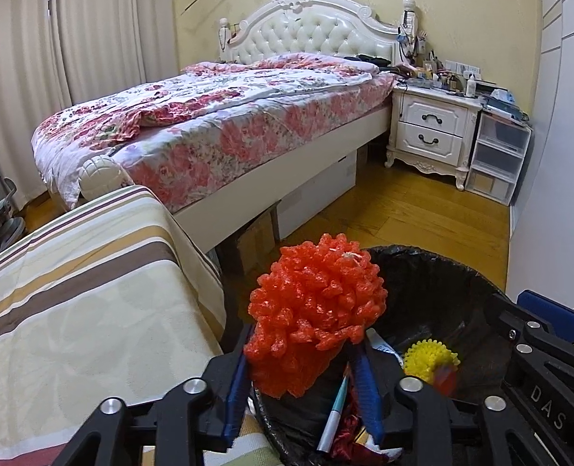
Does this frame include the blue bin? No
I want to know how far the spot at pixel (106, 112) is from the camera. Approximately 105.1cm.
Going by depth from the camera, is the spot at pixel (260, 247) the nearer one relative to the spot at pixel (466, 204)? Yes
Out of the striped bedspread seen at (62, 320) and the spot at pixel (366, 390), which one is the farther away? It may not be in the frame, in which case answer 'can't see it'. The farther one is the striped bedspread seen at (62, 320).
